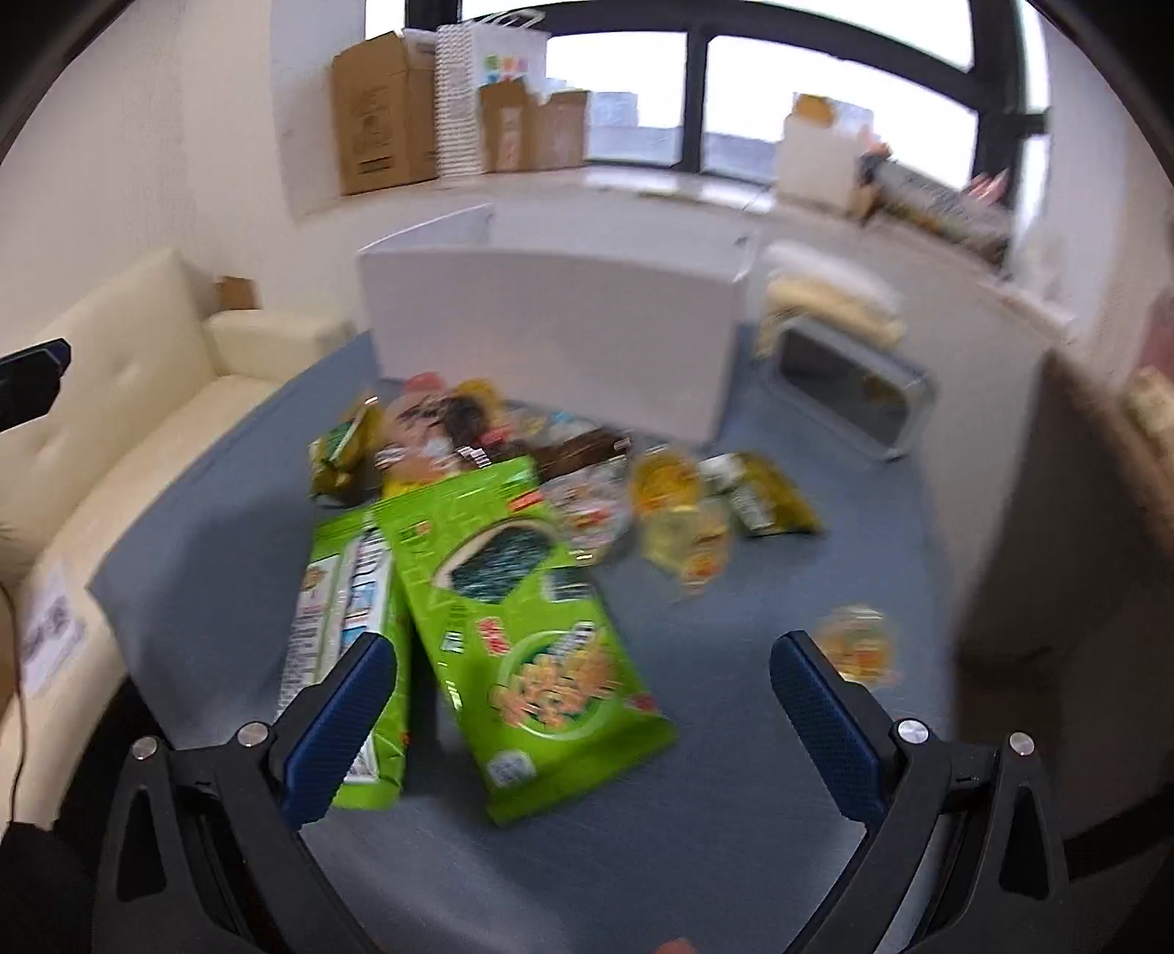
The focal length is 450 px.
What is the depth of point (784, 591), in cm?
21.5
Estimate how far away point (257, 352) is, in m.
0.869
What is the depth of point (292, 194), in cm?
64.7
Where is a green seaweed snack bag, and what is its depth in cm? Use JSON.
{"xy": [552, 704], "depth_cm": 15.7}
